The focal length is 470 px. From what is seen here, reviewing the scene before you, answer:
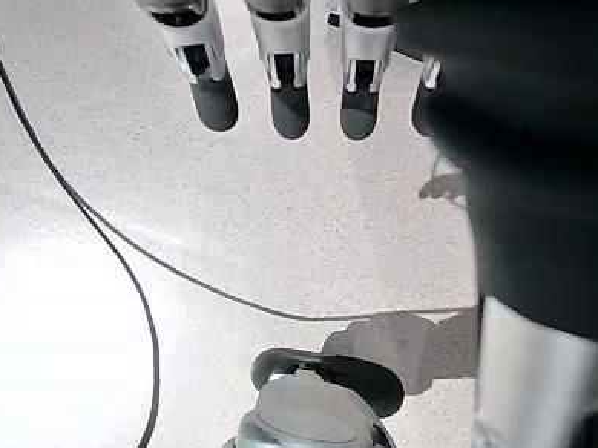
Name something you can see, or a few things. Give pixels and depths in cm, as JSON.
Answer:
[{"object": "floor", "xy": [3, 359], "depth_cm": 58.2}]

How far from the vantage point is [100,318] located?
59.3 centimetres

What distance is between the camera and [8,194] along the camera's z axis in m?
0.62

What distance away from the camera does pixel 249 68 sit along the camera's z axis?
666 mm

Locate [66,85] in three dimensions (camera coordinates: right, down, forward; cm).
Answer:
(-30.3, -18.0, 64.7)

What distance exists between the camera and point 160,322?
0.59 metres

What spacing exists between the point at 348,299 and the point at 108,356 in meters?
0.31

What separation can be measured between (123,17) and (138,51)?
0.05 metres

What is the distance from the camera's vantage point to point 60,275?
60.1cm

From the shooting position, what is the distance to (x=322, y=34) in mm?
681

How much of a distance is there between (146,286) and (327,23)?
0.44 metres

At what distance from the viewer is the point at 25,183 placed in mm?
622

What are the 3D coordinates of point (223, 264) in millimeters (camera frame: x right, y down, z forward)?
(-98, 53, 612)

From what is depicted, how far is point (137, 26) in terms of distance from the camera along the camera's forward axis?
26.13 inches

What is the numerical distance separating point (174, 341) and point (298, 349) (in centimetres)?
15.8
